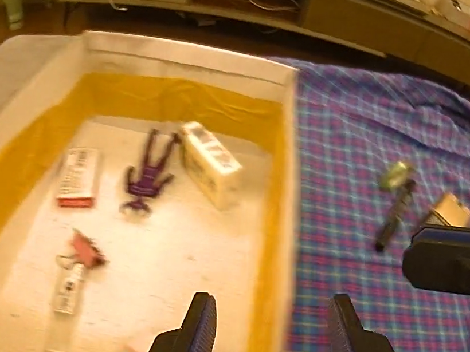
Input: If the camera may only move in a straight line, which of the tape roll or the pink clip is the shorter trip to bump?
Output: the pink clip
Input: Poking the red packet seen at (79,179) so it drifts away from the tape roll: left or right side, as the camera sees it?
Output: right
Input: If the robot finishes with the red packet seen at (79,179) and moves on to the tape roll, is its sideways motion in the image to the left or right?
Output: right
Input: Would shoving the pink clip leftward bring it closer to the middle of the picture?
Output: no
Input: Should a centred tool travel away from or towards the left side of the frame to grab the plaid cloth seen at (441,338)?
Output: away from
